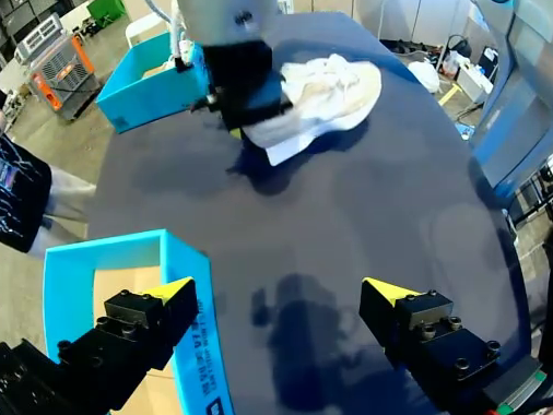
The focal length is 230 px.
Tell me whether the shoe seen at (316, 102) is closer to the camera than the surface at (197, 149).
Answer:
yes
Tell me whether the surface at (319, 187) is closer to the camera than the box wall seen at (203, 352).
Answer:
no
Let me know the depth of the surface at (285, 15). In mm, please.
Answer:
822 mm from the camera.
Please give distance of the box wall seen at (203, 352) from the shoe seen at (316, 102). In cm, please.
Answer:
They're about 40 cm apart.
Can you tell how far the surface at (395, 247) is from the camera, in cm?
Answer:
About 35 cm.
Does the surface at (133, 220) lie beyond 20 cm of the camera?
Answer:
yes
